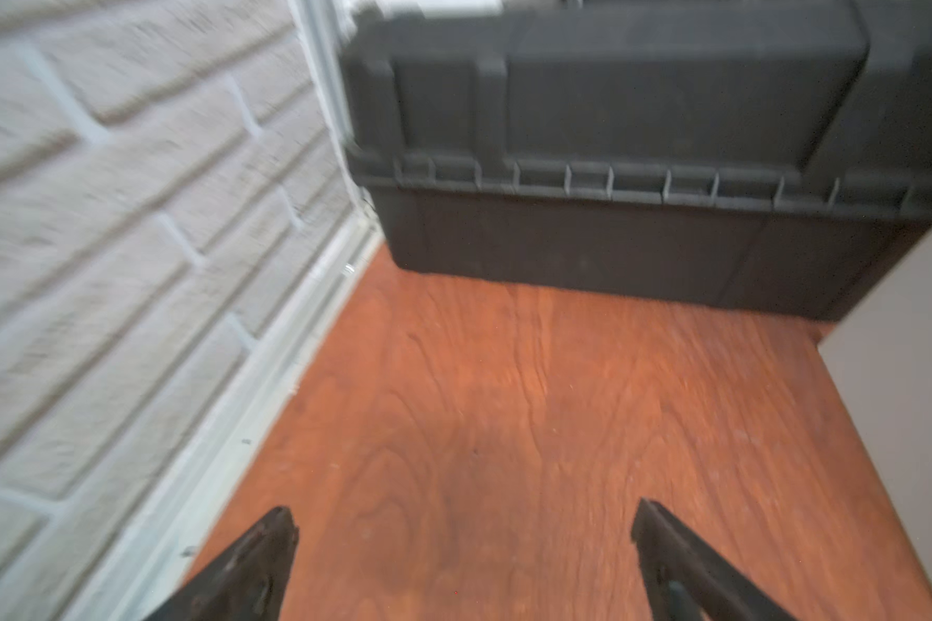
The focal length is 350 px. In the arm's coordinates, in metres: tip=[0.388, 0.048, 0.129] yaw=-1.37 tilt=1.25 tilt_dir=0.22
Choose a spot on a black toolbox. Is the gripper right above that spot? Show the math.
Black toolbox: at (718, 151)
Spot straight below the gripper: (487, 591)
Error right in the picture ≈ 0.137 m
Error up in the picture ≈ 0.160 m
Picture right, in the arm's axes = (cos(yaw), sin(yaw)) = (cos(-1.37), sin(-1.37)) = (0.199, -0.980)
Picture up, in the arm's axes = (-sin(yaw), cos(yaw)) = (0.980, 0.199)
Move = error right · picture right + error up · picture up = 0.137 · (0.199, -0.980) + 0.160 · (0.980, 0.199) = (0.184, -0.102) m
Target = tip + move = (0.388, 0.048) + (0.184, -0.102) = (0.572, -0.054) m
Distance to move = √(0.184² + (-0.102)²) = 0.210 m
Lined up (within 0.02 m)? 0.210 ≥ 0.02, so no
